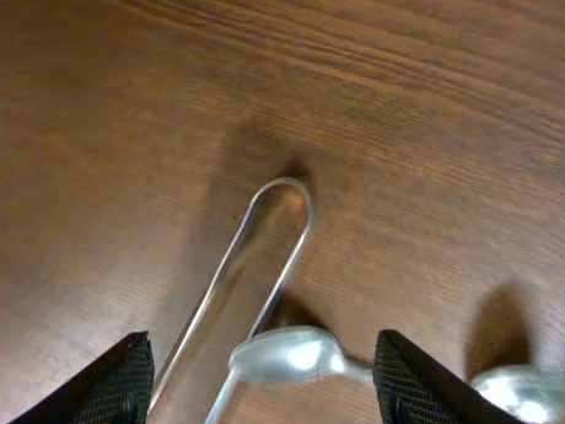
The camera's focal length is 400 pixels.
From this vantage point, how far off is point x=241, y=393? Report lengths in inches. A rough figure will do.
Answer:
That's 7 inches.
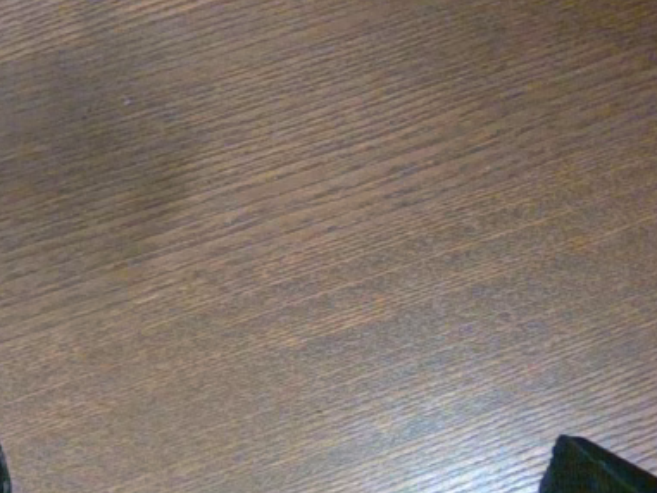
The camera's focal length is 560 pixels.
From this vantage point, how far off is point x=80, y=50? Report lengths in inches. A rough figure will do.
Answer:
That's 8 inches.
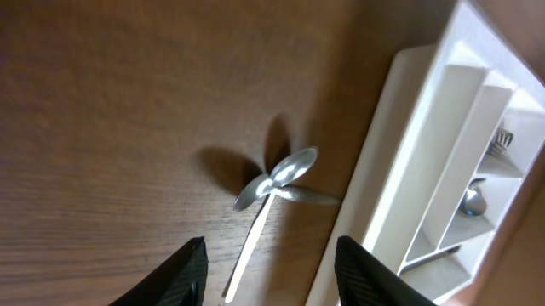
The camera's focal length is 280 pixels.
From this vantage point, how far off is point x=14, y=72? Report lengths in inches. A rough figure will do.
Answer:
That's 4 inches.
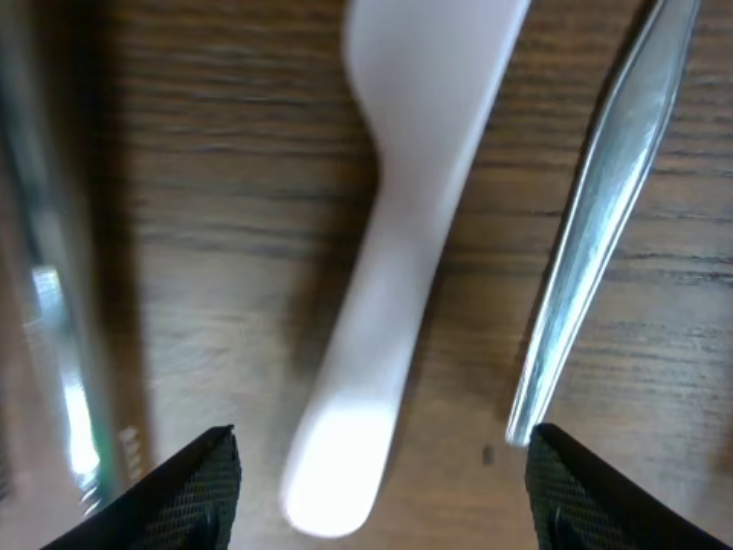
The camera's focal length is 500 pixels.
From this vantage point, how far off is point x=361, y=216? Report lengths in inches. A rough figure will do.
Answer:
That's 4 inches.
